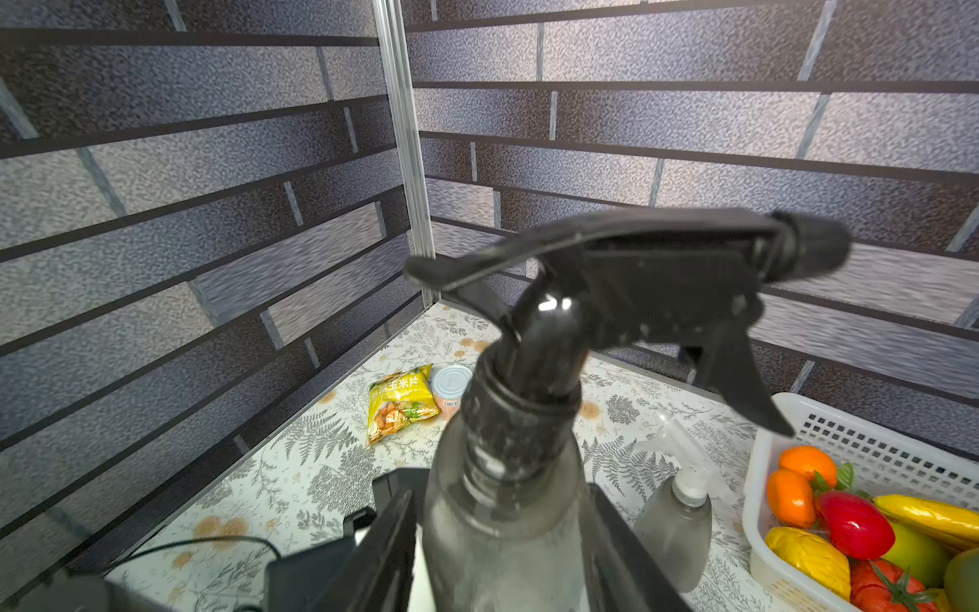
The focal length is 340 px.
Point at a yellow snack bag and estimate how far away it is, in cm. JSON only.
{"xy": [403, 402], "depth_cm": 59.3}
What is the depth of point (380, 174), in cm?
72.5
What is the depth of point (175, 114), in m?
0.426
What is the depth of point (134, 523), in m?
0.500
